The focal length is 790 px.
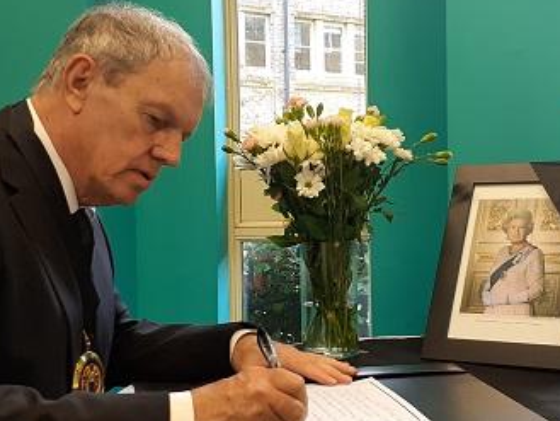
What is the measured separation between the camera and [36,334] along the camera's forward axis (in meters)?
1.09

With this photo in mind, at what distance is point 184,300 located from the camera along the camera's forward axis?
2.46m

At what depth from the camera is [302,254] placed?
1566 mm

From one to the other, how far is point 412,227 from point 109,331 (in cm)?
117

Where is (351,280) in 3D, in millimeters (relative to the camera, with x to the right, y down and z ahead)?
(142, 137, 1544)

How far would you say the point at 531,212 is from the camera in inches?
56.5

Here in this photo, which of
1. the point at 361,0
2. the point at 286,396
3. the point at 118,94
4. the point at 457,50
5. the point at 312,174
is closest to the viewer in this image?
the point at 286,396

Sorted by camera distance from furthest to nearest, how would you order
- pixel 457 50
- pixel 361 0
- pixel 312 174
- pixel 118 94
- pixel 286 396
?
1. pixel 361 0
2. pixel 457 50
3. pixel 312 174
4. pixel 118 94
5. pixel 286 396

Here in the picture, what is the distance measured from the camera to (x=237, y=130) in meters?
2.64

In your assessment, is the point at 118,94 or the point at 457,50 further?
the point at 457,50

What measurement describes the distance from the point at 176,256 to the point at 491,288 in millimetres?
1244

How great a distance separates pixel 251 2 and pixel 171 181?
26.8 inches

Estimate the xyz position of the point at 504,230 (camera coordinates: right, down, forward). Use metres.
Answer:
(0.42, 0.04, 1.46)

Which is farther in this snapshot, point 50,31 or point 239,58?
point 239,58

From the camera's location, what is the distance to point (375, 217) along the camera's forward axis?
2.37m

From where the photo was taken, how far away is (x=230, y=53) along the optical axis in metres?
2.63

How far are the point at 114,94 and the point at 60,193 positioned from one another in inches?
6.8

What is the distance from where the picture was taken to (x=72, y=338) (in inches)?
46.2

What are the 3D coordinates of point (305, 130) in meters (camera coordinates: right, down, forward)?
(0.05, -0.15, 1.51)

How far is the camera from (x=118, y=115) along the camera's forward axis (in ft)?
4.00

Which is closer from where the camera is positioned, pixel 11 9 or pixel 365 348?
pixel 365 348

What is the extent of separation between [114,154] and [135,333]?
423 millimetres

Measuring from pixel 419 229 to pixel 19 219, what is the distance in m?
1.45
